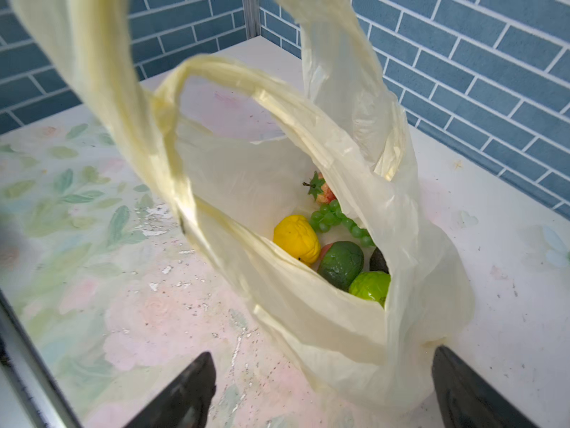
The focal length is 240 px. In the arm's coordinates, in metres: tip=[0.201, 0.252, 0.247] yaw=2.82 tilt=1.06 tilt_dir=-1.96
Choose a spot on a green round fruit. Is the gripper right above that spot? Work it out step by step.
Green round fruit: at (340, 268)
Where the gripper would land: (298, 385)
Error right in the image ≈ 0.052 m
Error up in the image ≈ 0.124 m
Image right, in the arm's axes = (cos(yaw), sin(yaw)) = (cos(2.82), sin(2.82)) = (-0.949, 0.316)
Image up, in the arm's axes = (-sin(yaw), cos(yaw)) = (-0.316, -0.949)
Move = error right × image right + error up × image up = 0.052 × (-0.949, 0.316) + 0.124 × (-0.316, -0.949) = (-0.089, -0.101) m
Goal = tip + move = (0.201, 0.252) + (-0.089, -0.101) = (0.112, 0.151) m
Length of the move = √((-0.089)² + (-0.101)²) = 0.135 m
Lined up (within 0.02 m)? 0.135 ≥ 0.02, so no
